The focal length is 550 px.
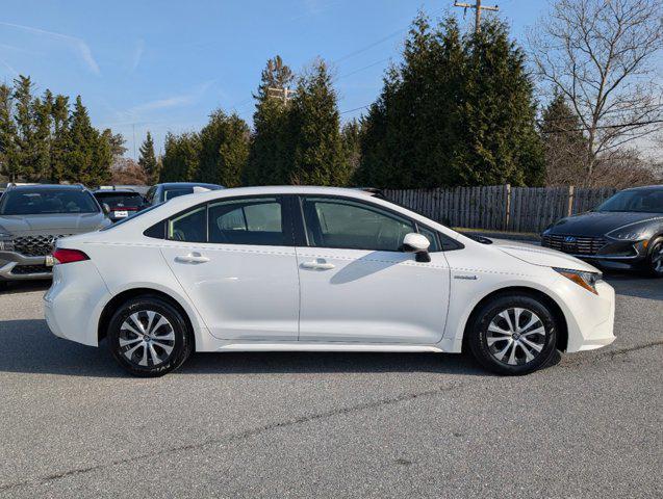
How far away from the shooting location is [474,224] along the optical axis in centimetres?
1964

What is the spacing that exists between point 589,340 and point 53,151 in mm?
60854

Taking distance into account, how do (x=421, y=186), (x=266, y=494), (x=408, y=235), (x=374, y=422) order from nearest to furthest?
(x=266, y=494) → (x=374, y=422) → (x=408, y=235) → (x=421, y=186)

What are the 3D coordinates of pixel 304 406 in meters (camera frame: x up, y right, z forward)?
(-1.11, -0.19, 3.87)

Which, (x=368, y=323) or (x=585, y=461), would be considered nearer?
(x=585, y=461)

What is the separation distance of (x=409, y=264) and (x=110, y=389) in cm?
253

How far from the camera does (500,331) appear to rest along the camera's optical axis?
439cm

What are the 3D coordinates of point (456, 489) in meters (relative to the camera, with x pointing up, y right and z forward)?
(-1.23, 0.64, 2.80)

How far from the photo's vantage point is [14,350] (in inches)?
205

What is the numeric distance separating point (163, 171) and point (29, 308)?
56643 mm

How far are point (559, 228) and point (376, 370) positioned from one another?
20.8ft

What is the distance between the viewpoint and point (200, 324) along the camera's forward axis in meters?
4.43

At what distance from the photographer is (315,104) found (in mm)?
25938

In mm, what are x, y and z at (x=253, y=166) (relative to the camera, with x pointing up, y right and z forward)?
(5103, -4814, 33781)

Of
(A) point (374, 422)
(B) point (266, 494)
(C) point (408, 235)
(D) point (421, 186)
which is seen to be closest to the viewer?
(B) point (266, 494)

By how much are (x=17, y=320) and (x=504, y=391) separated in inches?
215

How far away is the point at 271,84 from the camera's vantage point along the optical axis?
78812 millimetres

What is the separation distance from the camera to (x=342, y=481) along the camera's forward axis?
9.43 feet

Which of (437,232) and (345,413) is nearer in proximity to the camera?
(345,413)

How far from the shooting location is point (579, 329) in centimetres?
442

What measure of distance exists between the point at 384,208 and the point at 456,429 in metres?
1.87

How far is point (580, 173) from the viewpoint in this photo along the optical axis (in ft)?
98.1

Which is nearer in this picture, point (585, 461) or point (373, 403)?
point (585, 461)
